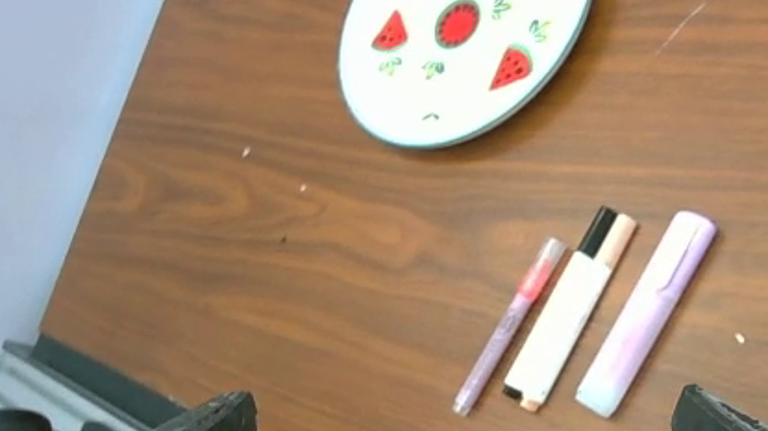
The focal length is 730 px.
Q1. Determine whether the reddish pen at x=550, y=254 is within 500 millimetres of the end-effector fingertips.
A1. yes

